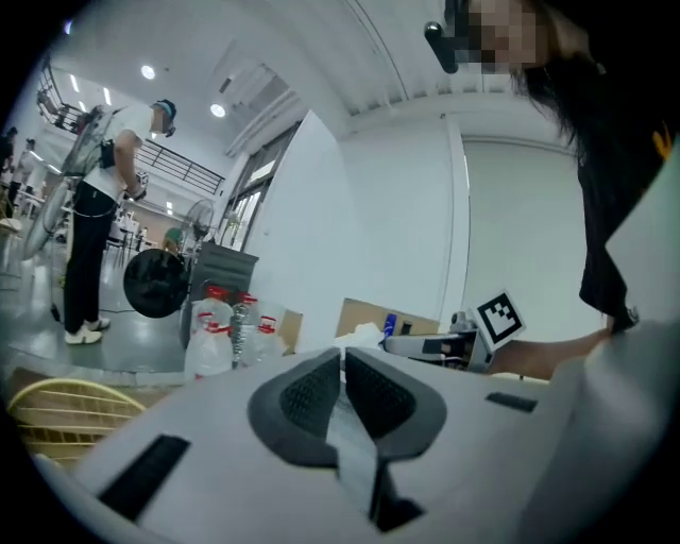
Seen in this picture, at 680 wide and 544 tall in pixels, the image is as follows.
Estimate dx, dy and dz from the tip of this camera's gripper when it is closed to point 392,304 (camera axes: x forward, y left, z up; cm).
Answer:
(80.8, -30.7, -16.2)

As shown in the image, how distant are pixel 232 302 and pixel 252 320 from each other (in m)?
0.251

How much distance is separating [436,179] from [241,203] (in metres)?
4.418

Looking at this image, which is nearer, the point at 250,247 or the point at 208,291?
the point at 208,291

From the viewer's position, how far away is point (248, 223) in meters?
2.963

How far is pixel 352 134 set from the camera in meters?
1.490

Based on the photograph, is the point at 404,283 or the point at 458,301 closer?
the point at 458,301

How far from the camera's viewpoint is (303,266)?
1.394 meters

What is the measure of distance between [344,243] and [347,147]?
45.11 inches

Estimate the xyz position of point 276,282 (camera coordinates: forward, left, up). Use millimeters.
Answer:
(1554, 641, -137)

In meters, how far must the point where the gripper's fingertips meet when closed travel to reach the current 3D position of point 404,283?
0.885

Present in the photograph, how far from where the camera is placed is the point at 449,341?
16.7 centimetres

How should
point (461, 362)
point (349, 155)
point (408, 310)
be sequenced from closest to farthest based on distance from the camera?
1. point (461, 362)
2. point (408, 310)
3. point (349, 155)

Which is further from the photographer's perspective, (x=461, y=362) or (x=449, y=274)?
(x=449, y=274)

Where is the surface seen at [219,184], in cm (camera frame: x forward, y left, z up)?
(474.7, 452.8, 317.3)

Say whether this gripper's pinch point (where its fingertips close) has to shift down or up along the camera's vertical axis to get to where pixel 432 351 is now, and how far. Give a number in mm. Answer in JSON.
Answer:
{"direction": "down", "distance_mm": 51}

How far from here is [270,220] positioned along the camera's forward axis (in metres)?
1.925

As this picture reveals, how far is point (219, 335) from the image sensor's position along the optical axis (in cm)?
68.3

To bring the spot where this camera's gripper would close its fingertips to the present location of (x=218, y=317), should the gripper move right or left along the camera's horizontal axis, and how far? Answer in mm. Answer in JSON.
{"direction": "left", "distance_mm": 829}

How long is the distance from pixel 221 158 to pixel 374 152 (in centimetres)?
661.6

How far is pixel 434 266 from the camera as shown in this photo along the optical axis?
83.8 centimetres

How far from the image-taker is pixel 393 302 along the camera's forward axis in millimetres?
917

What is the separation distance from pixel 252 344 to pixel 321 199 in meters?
1.350

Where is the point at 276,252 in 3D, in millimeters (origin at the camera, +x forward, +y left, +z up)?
(1678, 693, 179)

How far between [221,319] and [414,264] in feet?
4.306

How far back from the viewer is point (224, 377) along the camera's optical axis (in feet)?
0.197

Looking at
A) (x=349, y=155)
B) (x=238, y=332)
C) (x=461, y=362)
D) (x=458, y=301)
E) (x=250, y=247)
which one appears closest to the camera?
(x=461, y=362)
